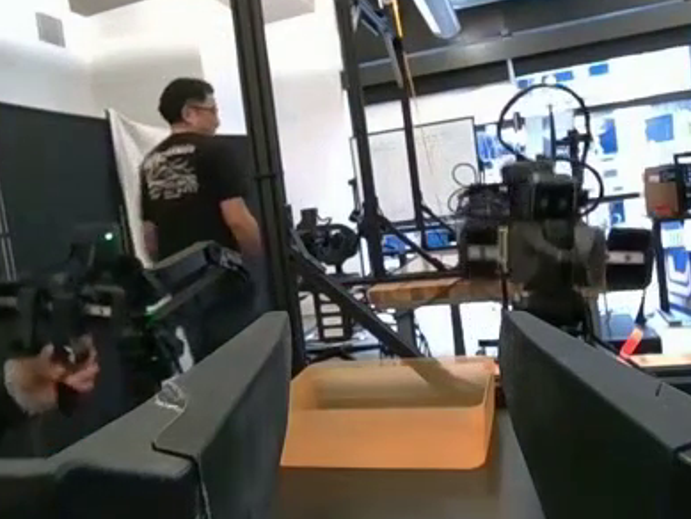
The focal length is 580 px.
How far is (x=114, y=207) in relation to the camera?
3.137 metres

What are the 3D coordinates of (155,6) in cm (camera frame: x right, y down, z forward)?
(-127.4, -170.0, 383.2)

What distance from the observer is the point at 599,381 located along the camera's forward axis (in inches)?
2.99

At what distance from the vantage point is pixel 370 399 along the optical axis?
0.757 meters

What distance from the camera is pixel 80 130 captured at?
9.584ft

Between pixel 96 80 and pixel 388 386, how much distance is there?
3933 millimetres

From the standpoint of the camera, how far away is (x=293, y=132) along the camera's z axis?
3.817 metres

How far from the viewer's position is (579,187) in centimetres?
58.7

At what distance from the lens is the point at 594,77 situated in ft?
13.907

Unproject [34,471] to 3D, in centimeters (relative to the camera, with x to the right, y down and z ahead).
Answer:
(-1.9, 1.3, 3.6)

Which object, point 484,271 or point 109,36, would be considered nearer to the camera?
point 484,271

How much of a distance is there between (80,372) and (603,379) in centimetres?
62.4

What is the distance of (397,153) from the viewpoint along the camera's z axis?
10.616ft

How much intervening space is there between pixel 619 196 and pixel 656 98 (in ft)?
2.480

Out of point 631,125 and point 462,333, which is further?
point 631,125

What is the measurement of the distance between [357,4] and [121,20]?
2.375m

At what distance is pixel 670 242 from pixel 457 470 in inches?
155.06

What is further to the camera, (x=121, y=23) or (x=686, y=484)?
(x=121, y=23)

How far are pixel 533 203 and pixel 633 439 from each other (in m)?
0.556

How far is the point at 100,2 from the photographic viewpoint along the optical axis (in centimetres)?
395.1

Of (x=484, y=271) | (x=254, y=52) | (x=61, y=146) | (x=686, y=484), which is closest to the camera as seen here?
(x=686, y=484)

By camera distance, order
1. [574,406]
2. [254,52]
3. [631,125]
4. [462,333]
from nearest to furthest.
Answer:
[574,406], [254,52], [462,333], [631,125]

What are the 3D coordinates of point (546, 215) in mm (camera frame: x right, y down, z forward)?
(208, -45, 594)
